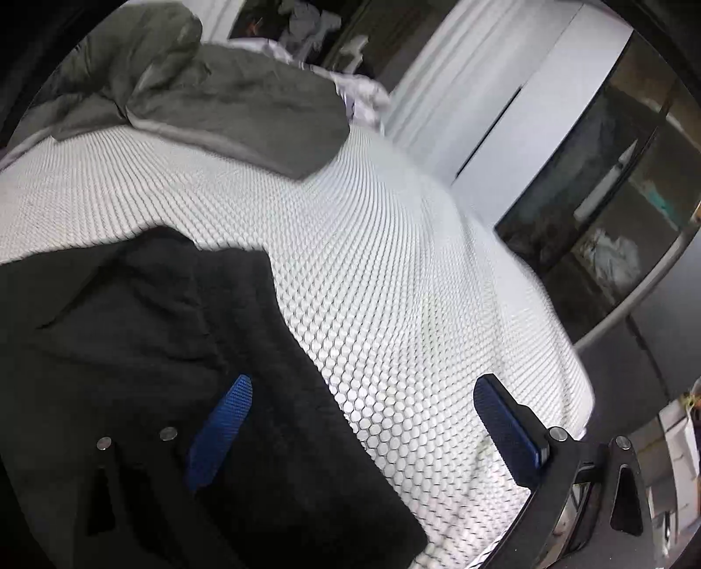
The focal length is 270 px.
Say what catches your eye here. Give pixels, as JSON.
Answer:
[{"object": "dark glass cabinet", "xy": [613, 197]}, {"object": "pants", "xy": [144, 324]}]

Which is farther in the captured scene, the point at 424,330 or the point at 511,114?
the point at 511,114

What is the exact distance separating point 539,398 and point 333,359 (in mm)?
262

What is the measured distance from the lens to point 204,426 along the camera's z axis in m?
0.07

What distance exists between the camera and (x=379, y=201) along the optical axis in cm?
44.4

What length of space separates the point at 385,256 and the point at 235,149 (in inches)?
12.23

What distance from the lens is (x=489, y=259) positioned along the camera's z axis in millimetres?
460

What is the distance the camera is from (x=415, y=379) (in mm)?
220

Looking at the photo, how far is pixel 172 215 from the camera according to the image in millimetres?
222

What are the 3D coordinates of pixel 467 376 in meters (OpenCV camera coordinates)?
(0.109, 0.077, 0.247)

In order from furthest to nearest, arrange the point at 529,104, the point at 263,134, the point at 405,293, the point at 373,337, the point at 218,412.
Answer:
the point at 529,104, the point at 263,134, the point at 405,293, the point at 373,337, the point at 218,412

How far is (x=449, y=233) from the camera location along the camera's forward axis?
463 millimetres

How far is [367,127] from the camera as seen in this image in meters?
0.95

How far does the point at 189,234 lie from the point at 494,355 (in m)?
0.35

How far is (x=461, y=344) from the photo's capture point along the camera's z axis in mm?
275

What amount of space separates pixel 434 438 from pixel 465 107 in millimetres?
2060

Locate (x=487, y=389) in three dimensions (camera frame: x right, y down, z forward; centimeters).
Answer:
(5.4, 3.8, 10.0)

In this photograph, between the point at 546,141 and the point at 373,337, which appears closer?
the point at 373,337
